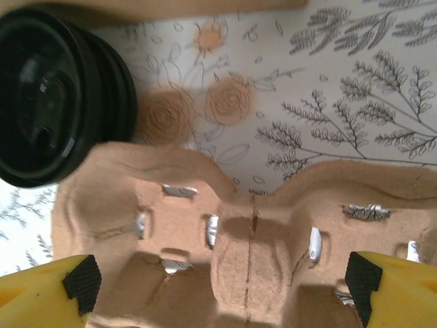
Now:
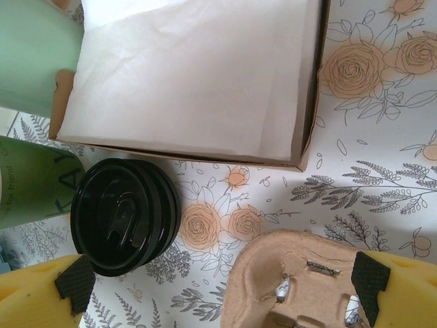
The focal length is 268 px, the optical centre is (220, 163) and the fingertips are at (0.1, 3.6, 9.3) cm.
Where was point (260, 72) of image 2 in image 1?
out of view
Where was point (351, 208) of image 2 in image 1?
[377, 46]
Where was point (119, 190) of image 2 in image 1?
[41, 69]
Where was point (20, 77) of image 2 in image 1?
out of view
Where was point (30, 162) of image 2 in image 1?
out of view
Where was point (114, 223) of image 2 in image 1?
[39, 118]
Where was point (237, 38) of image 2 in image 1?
out of view
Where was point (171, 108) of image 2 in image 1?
out of view
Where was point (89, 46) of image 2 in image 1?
out of view
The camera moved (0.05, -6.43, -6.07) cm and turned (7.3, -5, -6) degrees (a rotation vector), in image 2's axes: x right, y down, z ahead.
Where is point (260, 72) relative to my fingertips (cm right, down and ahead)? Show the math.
Match in image 1: out of view, so can't triangulate
Depth by eye ≈ 16.9 cm
Right of the camera = (x − centre x) × depth / focal length = (260 − 220) × 16.9 / 268 = 2.5 cm
Down from the camera = (y − centre y) × depth / focal length = (72 − 163) × 16.9 / 268 = -5.7 cm
Offset = (right, down, depth) − fingertips = (2.5, -5.7, 16.9) − (0.1, 3.6, 9.3) = (2.4, -9.3, 7.6) cm
Is that point where the fingertips would close? no
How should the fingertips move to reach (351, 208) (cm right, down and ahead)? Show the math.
Match in image 1: (377, 46)
Lens distortion: small
Without the rotation = (377, 46) rotated by (-7.3, 5, 6) degrees = (412, 97)
Shift in y = 97 − 208 = -111 px
Pixels from centre = 97 − 163 = -66 px
Depth = (focal length × move down − pixels from centre × move ahead) / shift = (268 × (-6.43) − (-66) × (-6.07)) / (-111) = (-1723.24 − 400.62) / (-111) = -2123.86 / (-111) = 19.1 cm
Right of the camera = (x − centre x) × depth / focal length = (351 − 220) × 19.1 / 268 = 9.3 cm
Down from the camera = (y − centre y) × depth / focal length = (208 − 163) × 19.1 / 268 = 3.2 cm
Offset = (right, down, depth) − fingertips = (9.3, 3.2, 19.1) − (0.1, 3.6, 9.3) = (9.2, -0.4, 9.8) cm
Is that point where the fingertips would close? no
